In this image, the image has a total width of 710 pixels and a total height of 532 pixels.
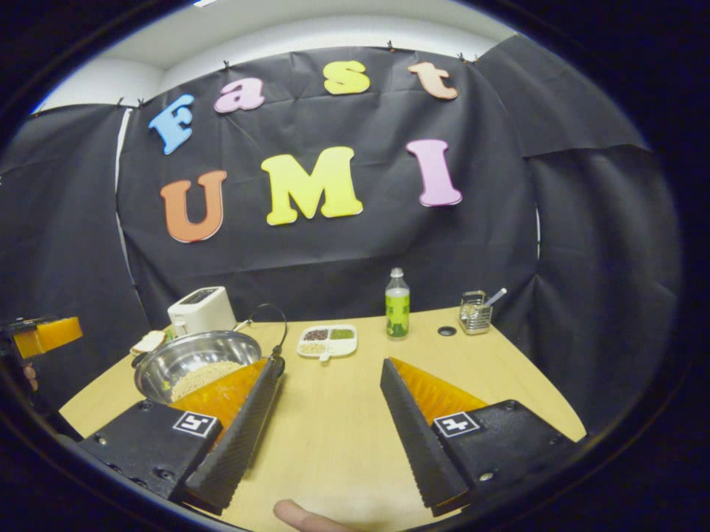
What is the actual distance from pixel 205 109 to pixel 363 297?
113.4 centimetres

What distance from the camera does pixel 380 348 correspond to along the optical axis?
22.82 inches

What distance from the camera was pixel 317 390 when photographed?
42.6cm

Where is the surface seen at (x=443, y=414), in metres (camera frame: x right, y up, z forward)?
(0.040, -0.071, 0.078)

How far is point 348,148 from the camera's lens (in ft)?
2.55

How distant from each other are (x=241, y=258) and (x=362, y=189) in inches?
20.96

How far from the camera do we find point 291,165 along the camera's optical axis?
782 mm

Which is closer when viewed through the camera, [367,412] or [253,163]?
[367,412]

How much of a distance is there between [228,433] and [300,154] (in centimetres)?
91.2

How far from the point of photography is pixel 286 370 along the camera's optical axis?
19.46 inches

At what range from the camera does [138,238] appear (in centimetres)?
66.5

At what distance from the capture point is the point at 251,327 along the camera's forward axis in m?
0.71

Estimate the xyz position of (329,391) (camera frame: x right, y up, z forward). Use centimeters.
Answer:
(-4.5, -29.1, 42.4)

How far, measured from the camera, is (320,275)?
86.1cm

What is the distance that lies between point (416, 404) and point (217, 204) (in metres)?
0.93

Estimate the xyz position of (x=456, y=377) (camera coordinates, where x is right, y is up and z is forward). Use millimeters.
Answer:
(224, -262, 422)

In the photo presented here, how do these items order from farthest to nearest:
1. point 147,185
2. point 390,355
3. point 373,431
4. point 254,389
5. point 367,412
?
point 147,185 > point 390,355 > point 367,412 > point 373,431 > point 254,389

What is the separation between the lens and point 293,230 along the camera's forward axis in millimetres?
825

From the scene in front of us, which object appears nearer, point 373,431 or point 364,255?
point 373,431

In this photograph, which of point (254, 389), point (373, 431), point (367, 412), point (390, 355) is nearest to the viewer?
point (254, 389)

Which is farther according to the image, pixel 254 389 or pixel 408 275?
pixel 408 275

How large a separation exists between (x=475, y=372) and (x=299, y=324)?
0.55m

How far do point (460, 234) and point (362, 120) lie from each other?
2.008 feet
